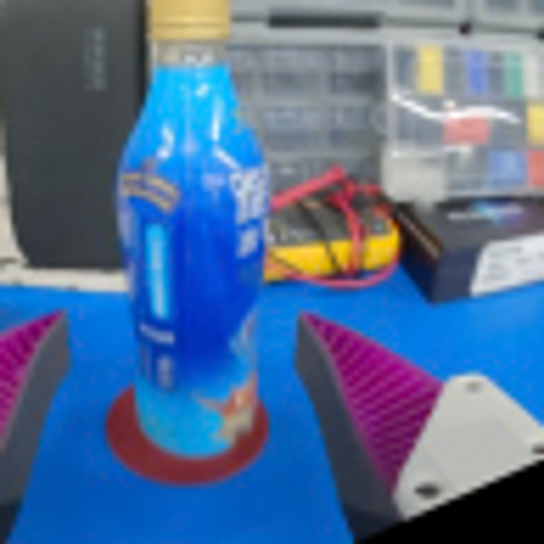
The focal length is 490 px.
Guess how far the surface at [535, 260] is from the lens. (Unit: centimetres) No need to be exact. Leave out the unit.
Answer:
38
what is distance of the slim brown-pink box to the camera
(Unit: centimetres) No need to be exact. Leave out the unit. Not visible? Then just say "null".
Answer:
null
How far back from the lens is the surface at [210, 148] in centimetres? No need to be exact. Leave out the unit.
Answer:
17
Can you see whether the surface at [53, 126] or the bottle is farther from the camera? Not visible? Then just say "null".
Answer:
surface at [53, 126]
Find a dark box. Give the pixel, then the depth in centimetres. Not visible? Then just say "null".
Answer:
[479, 249], 36 cm
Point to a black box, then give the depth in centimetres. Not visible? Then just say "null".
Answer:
[70, 120], 30 cm
